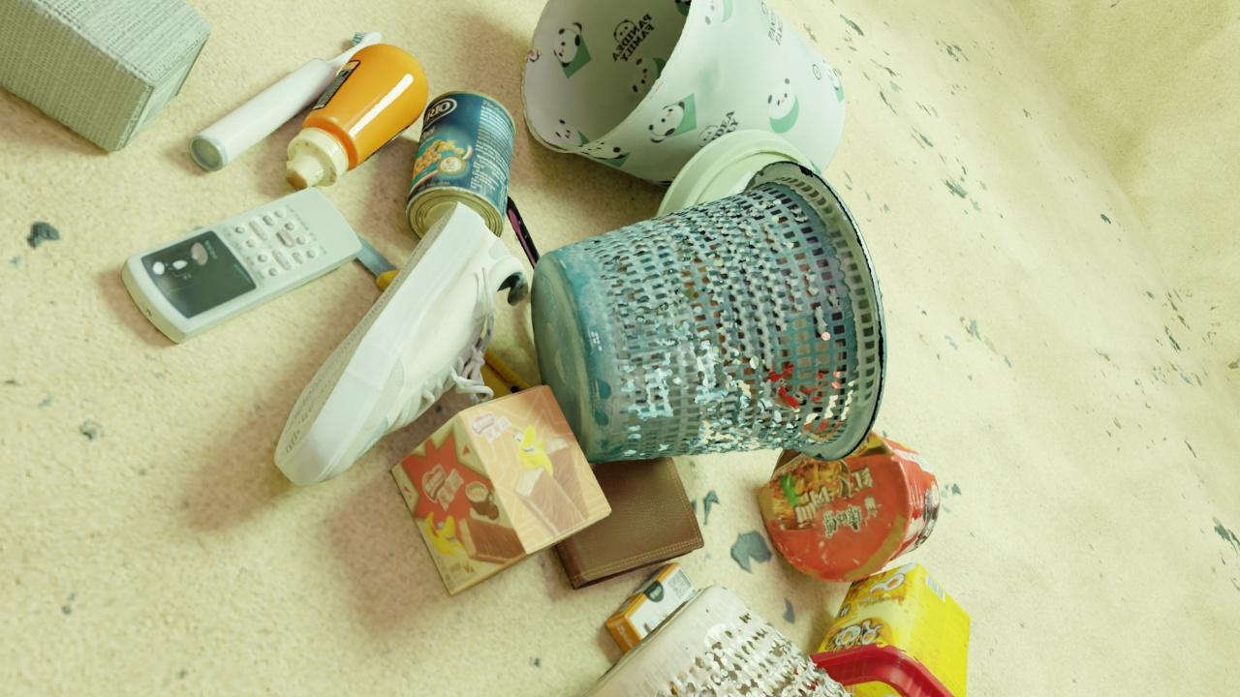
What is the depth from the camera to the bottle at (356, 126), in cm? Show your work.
Edge pixels: (289, 183), (415, 58)
True size across the line of sight ~ 13.3 cm
Size in pixels = sqrt((415 - 289)**2 + (183 - 58)**2) = 177 px
Focal length ~ 890 px
Depth = focal length * true size / size in pixels = 890 * 13.3 / 177 = 66.9 cm
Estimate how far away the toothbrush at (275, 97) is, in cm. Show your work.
Edge pixels: (193, 160), (381, 34)
True size across the line of sight ~ 17.0 cm
Size in pixels = sqrt((381 - 193)**2 + (160 - 34)**2) = 226 px
Depth = focal length * true size / size in pixels = 890 * 17.0 / 226 = 66.9 cm
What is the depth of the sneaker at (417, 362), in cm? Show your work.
Edge pixels: (498, 236), (300, 486)
True size across the line of sight ~ 20.9 cm
Size in pixels = sqrt((498 - 300)**2 + (486 - 236)**2) = 319 px
Depth = focal length * true size / size in pixels = 890 * 20.9 / 319 = 58.3 cm
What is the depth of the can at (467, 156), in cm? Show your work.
Edge pixels: (438, 96), (422, 237)
True size across the line of sight ~ 11.1 cm
Size in pixels = sqrt((438 - 422)**2 + (237 - 96)**2) = 142 px
Depth = focal length * true size / size in pixels = 890 * 11.1 / 142 = 69.6 cm
